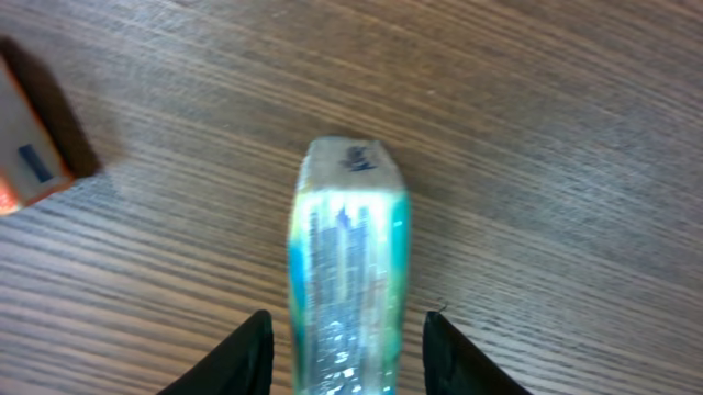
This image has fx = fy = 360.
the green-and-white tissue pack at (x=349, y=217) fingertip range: 1.4 inches
